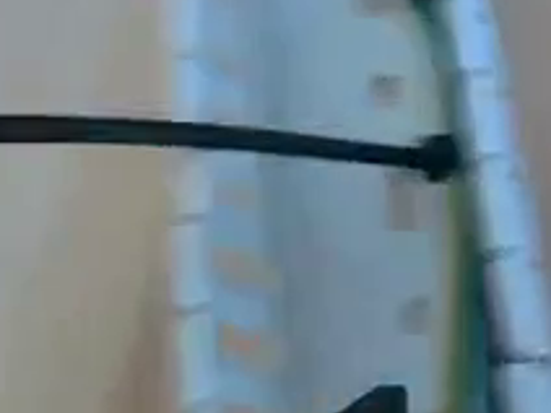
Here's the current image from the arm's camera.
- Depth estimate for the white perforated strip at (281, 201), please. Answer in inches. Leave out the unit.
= 6.1
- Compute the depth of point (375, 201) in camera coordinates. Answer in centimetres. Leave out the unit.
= 15.2
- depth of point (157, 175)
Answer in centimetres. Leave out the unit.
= 19.1
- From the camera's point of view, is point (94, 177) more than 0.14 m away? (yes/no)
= Yes
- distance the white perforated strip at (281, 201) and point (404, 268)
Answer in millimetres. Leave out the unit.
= 26
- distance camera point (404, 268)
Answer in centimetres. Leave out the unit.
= 14.5
